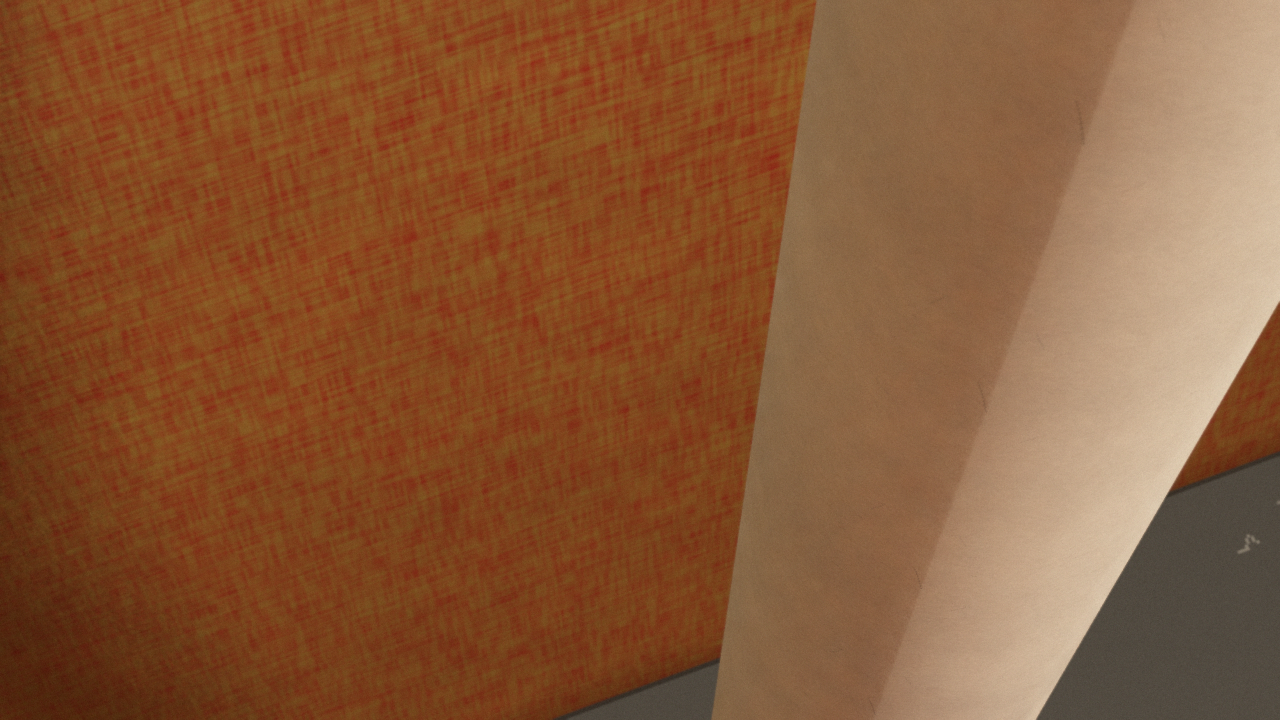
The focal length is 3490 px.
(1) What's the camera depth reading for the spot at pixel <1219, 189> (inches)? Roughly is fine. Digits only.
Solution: 10
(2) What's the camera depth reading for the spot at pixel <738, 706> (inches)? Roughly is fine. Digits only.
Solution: 19
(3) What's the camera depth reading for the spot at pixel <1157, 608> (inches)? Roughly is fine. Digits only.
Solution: 33
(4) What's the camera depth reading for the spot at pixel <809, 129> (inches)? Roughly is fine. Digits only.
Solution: 11
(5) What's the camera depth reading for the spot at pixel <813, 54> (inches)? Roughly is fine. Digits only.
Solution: 11
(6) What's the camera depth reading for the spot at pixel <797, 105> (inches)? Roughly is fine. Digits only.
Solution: 36
